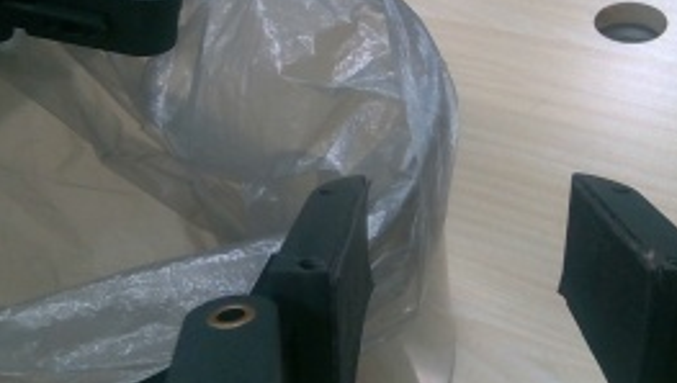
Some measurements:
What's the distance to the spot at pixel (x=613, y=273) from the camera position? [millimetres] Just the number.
77

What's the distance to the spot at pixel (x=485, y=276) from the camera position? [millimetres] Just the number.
279

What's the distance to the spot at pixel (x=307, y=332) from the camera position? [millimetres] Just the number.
73

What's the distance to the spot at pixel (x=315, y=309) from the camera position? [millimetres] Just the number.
72

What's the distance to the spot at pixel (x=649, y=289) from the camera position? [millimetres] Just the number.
67

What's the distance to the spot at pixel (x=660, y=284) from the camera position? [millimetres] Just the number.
66

